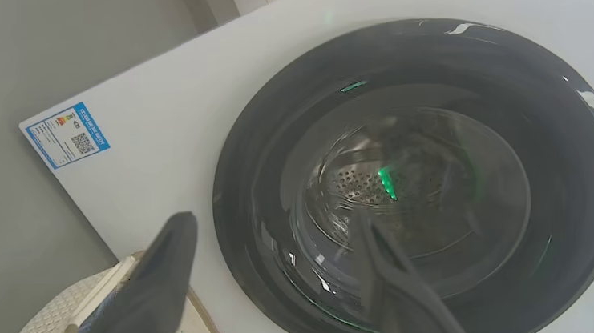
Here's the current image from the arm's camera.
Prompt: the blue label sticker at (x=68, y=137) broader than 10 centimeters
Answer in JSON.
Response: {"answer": false}

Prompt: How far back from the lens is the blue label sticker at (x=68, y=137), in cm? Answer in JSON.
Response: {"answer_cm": 51.2}

